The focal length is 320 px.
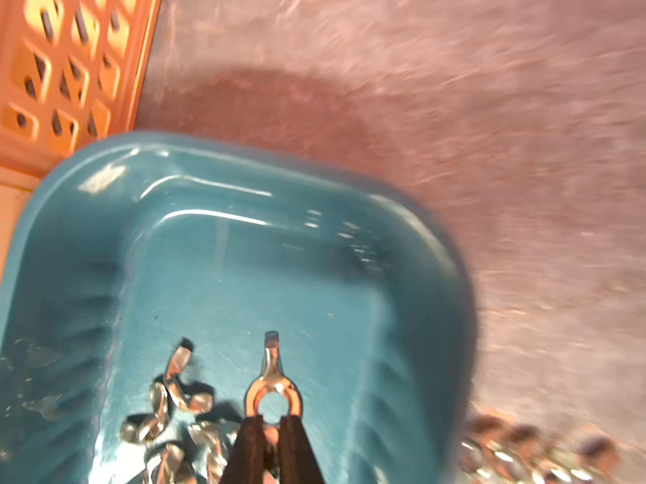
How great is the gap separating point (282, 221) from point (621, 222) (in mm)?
173

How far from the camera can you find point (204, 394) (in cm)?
15.9

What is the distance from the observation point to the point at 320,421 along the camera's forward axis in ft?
0.549

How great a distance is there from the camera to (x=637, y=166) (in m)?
0.197

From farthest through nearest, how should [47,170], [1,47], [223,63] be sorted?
1. [223,63]
2. [47,170]
3. [1,47]

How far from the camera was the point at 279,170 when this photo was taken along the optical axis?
0.109 m

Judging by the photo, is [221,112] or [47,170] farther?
[221,112]

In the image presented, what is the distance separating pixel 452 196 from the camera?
185 mm

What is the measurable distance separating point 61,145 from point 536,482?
10.62 inches

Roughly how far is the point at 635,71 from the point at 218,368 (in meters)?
0.260

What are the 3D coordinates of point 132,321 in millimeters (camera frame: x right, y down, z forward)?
(-102, 40, 156)

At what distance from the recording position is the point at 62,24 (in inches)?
4.30

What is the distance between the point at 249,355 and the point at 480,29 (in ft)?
0.661

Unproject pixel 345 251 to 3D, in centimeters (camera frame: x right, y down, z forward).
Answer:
(1.0, 0.5, 17.3)

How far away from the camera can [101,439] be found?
0.150 meters

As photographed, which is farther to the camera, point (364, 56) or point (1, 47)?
point (364, 56)

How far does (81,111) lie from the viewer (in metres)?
0.126
